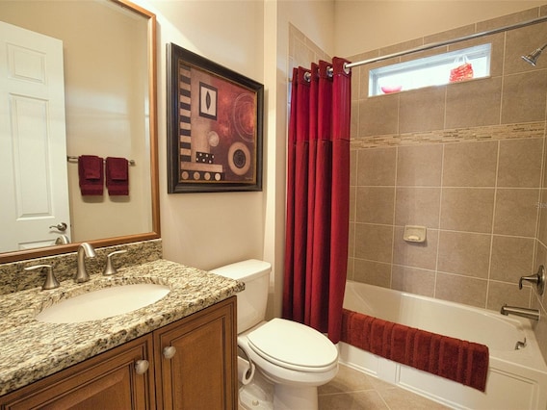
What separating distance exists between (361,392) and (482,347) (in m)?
0.72

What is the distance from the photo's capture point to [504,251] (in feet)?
6.35

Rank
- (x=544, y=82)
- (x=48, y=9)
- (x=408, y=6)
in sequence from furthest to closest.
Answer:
(x=408, y=6), (x=544, y=82), (x=48, y=9)

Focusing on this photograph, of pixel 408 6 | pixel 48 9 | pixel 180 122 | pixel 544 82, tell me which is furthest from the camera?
pixel 408 6

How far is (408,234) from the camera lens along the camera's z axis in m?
2.24

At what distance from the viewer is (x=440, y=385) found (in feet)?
5.22

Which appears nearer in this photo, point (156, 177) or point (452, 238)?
point (156, 177)

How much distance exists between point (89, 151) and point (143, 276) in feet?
1.78

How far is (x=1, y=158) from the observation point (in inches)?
32.2

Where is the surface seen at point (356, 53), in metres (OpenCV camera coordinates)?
(0.74, -1.35, 2.42)

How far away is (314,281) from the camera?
176cm

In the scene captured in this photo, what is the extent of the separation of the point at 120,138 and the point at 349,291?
217cm

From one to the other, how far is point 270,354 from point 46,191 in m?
1.14

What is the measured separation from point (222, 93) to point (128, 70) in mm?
511

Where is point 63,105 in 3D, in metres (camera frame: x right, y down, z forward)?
(-0.77, -0.37, 0.95)

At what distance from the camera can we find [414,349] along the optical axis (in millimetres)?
1625

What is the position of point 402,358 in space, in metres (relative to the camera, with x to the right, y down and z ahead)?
(0.78, 0.94, 1.67)

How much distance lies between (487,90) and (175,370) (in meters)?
2.48

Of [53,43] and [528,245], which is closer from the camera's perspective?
[53,43]

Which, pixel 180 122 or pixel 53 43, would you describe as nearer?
pixel 53 43

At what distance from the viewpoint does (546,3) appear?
1.76m

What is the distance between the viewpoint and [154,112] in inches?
47.1

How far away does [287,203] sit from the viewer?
187 cm
